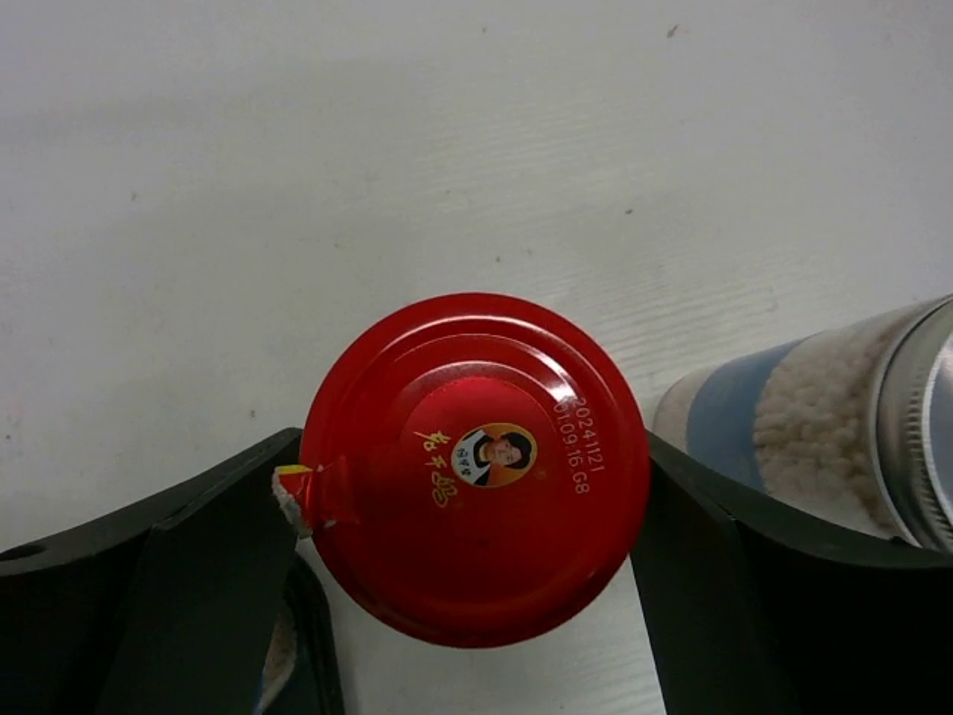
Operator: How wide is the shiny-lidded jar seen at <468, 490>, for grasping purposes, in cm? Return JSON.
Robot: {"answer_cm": 6.5}
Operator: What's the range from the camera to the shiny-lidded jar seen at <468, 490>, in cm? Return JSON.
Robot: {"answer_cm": 10.7}
